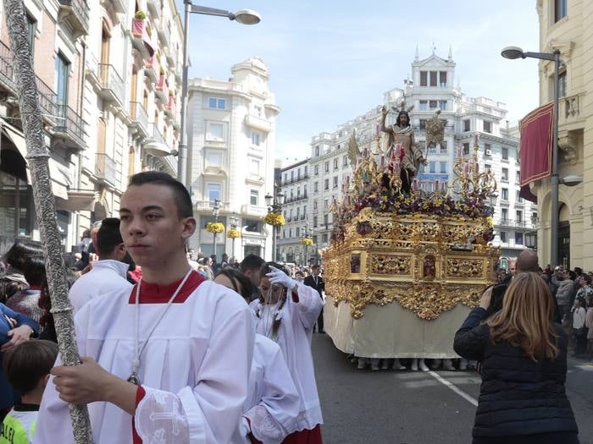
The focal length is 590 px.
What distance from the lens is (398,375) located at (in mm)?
9231

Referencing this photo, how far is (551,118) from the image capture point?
1866 centimetres

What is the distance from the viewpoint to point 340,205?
1215 cm

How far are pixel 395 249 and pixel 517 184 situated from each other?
6252cm

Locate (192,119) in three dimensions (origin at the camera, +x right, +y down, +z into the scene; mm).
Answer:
(-8591, -8762, 54767)

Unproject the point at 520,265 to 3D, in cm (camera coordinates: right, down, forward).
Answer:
(219, 41, 546)

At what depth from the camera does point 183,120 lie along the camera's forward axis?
1374 cm

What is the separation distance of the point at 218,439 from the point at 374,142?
10318 millimetres

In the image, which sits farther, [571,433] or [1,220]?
[1,220]

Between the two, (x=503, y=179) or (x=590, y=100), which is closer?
(x=590, y=100)

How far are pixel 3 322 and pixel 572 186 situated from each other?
734 inches

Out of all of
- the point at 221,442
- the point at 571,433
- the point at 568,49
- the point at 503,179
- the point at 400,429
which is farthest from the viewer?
the point at 503,179

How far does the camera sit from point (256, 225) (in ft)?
186

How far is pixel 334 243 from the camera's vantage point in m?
12.8

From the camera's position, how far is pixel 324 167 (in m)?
80.4

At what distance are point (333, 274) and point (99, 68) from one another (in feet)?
43.5

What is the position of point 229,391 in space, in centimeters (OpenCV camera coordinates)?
(-18, 49, 170)

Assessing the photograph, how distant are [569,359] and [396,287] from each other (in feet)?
16.2

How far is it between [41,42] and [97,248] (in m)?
14.1

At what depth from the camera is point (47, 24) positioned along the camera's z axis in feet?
54.8

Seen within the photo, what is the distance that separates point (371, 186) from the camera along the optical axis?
10.5m

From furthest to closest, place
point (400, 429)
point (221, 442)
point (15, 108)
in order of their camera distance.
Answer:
point (15, 108), point (400, 429), point (221, 442)

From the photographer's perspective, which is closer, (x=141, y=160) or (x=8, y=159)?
(x=8, y=159)
